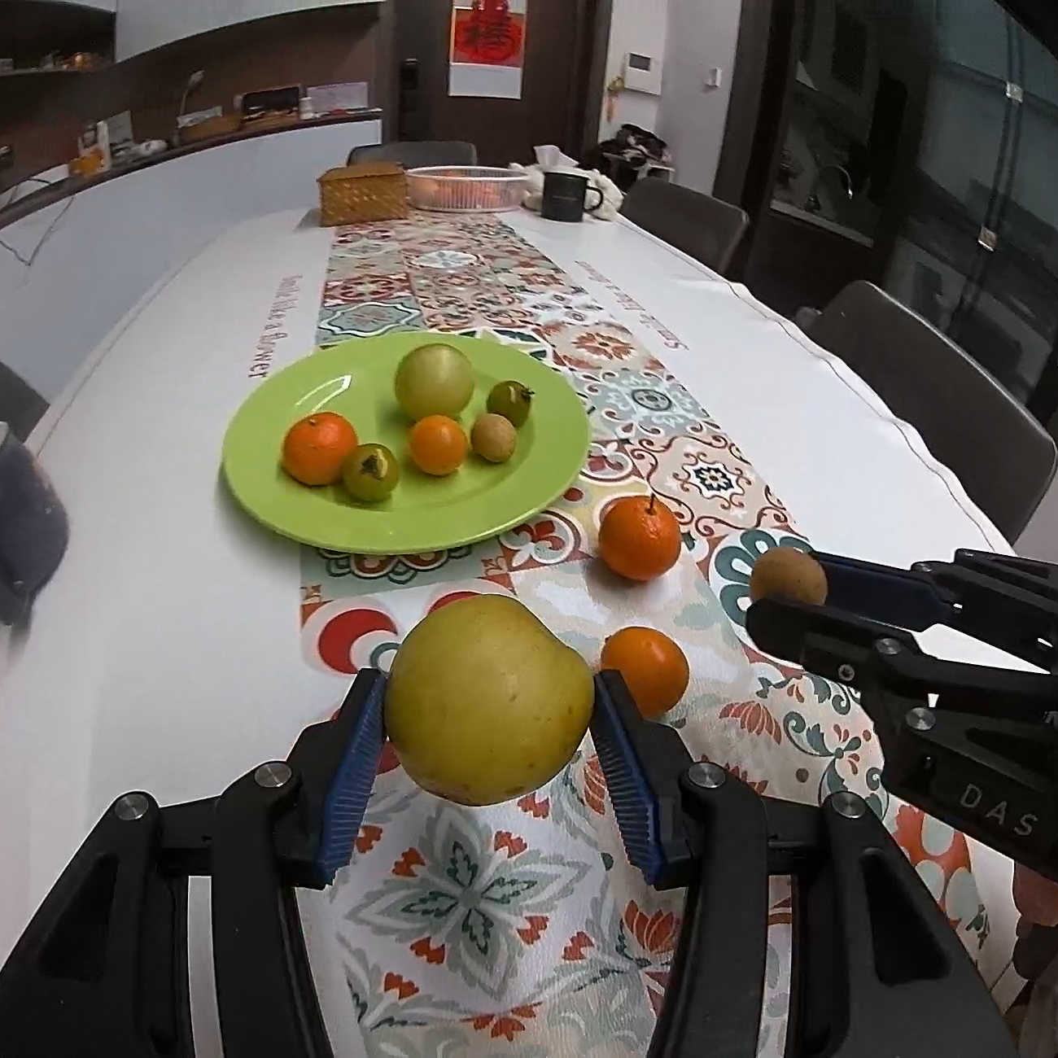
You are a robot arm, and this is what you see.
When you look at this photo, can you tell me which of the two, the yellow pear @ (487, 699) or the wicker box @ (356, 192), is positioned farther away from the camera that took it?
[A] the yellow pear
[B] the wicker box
[B] the wicker box

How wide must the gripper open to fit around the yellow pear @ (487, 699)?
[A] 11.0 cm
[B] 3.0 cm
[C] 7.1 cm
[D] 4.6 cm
[D] 4.6 cm

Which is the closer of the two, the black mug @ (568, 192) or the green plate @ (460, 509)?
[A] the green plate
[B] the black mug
[A] the green plate

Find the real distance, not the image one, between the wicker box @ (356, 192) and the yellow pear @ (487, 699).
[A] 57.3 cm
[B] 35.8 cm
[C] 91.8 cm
[C] 91.8 cm

